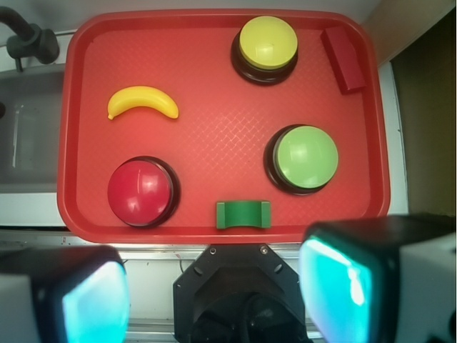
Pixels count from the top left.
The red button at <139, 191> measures 7.0 centimetres across.
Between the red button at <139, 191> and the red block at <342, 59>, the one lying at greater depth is the red block.
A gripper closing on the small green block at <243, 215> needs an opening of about 2.9 centimetres.
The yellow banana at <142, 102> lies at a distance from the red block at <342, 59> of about 26.3 centimetres.
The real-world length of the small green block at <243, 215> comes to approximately 6.2 centimetres.
